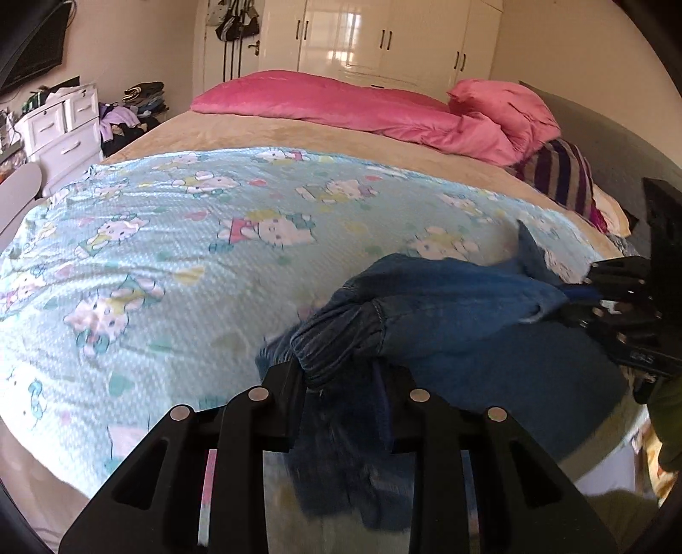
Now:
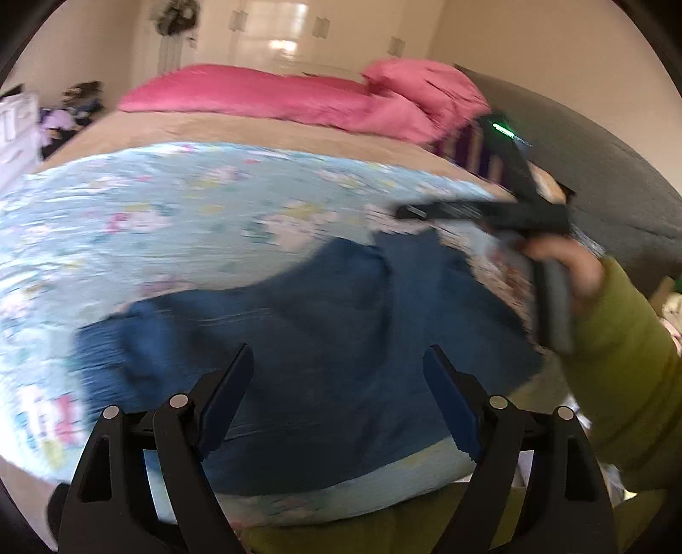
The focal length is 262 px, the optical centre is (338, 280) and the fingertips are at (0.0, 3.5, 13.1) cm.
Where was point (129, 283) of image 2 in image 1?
[284, 307]
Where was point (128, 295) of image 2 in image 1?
[285, 322]
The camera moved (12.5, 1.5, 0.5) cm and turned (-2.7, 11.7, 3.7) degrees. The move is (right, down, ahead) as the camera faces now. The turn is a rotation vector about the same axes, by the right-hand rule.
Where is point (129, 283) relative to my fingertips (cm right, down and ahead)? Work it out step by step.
In image 1: (284, 307)
Lens distortion: too large to triangulate
Depth by eye ~ 21.0 cm
Right of the camera ~ -21.9 cm
Down from the camera ~ 0.3 cm
Offset = (right, down, depth) - fingertips = (-21.9, 0.3, 21.0) - (0.0, 3.5, 13.1) = (-21.9, -3.2, 7.9) cm
Between the fingers? no
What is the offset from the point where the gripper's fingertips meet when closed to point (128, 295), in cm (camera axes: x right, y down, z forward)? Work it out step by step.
In image 1: (285, 322)
Lens distortion: too large to triangulate
Depth by eye ~ 20.1 cm
Right of the camera ~ -21.3 cm
Down from the camera ~ 1.5 cm
Offset = (right, down, depth) - fingertips = (-21.3, 1.5, 20.1) - (0.0, 3.5, 13.1) = (-21.3, -2.0, 7.0) cm
Between the fingers? no
